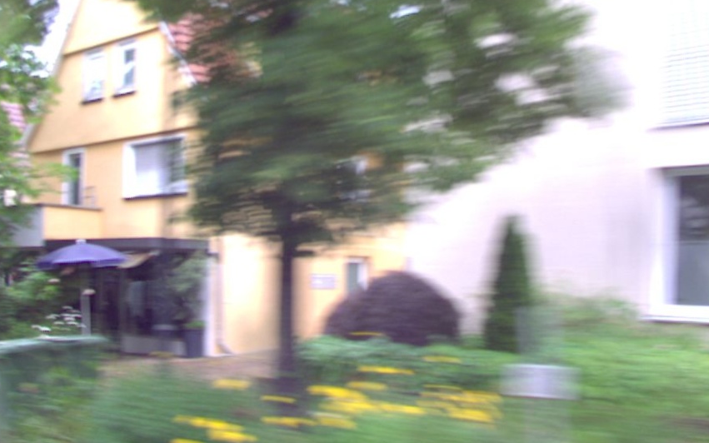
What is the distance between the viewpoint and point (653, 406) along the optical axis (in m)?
5.24

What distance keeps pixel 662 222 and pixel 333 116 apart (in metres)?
7.47

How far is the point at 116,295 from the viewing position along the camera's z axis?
22574 mm

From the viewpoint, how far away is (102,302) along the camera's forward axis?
21.1 meters

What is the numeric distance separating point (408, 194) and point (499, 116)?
11.0ft

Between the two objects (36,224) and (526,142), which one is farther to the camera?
(36,224)

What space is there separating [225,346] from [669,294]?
32.3 ft

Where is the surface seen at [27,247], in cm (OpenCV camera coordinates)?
(-807, 63, 2028)

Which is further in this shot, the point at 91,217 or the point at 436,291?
the point at 91,217

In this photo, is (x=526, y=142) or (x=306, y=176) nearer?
(x=306, y=176)

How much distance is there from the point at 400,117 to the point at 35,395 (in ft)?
17.1

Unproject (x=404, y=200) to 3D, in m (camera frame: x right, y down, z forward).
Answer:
(0.36, -0.15, 6.07)

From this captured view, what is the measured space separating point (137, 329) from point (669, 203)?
13.3 m

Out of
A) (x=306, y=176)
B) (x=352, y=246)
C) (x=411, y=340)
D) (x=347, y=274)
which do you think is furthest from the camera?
(x=347, y=274)

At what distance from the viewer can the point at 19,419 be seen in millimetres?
8340

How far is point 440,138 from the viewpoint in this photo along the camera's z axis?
25.1ft

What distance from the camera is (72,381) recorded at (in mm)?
7830

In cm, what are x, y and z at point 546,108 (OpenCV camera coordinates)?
(221, -125, 976)

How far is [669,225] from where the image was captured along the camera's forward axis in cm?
1226

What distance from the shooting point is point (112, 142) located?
21.0 meters

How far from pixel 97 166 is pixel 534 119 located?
14.7 metres

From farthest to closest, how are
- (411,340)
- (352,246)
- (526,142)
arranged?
(411,340)
(526,142)
(352,246)

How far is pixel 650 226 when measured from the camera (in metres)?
12.2
